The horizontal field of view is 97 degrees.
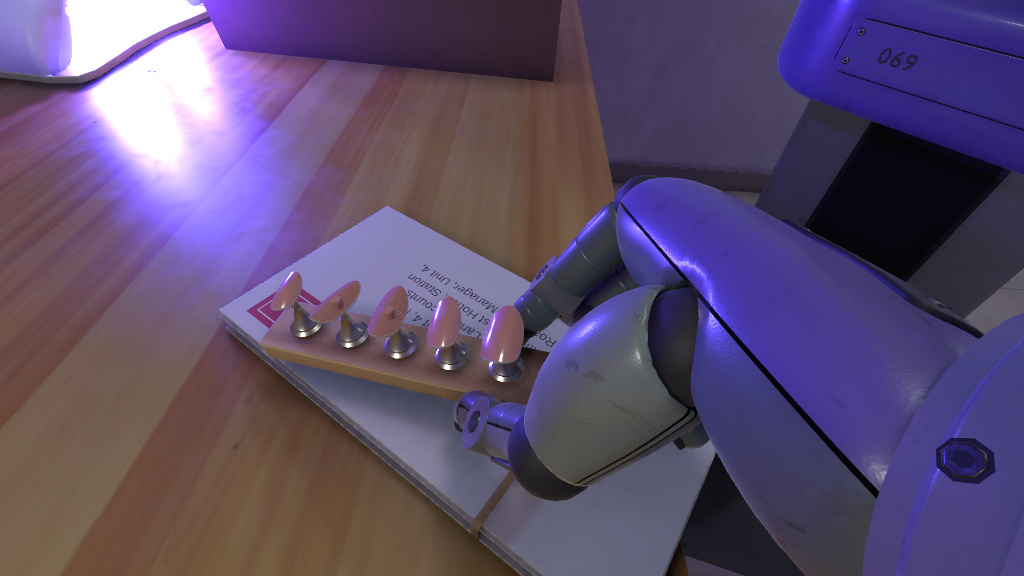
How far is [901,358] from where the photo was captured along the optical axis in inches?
2.10

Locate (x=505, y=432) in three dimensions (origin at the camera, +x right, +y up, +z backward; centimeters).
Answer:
(-0.2, -3.8, -12.1)

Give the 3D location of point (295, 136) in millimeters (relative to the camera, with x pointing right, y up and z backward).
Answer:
(-172, 121, -364)

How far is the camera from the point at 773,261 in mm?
72

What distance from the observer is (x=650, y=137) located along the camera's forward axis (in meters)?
1.586

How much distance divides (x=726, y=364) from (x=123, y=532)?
21.2cm

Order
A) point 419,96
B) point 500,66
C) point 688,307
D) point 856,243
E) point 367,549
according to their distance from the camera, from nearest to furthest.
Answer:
point 688,307, point 367,549, point 419,96, point 500,66, point 856,243

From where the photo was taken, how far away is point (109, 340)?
0.221 m

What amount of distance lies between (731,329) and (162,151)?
1.354ft

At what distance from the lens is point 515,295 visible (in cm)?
23.8

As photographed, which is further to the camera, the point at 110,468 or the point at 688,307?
the point at 110,468

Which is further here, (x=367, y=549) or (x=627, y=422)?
(x=367, y=549)

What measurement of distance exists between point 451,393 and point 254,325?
0.111 metres

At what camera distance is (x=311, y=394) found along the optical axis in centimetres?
20.4

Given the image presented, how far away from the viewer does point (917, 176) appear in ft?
1.638

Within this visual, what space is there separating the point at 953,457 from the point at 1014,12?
14.08 inches

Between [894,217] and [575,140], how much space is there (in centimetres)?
42.1

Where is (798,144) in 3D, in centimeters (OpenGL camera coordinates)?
(35.8, 17.9, -57.2)

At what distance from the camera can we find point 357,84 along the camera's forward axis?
1.436 ft

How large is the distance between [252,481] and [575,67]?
47.8 cm

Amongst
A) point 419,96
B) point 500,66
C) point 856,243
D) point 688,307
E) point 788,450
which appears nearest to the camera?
point 788,450

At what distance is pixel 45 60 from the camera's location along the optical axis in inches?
15.42

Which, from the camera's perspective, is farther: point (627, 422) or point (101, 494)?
point (101, 494)
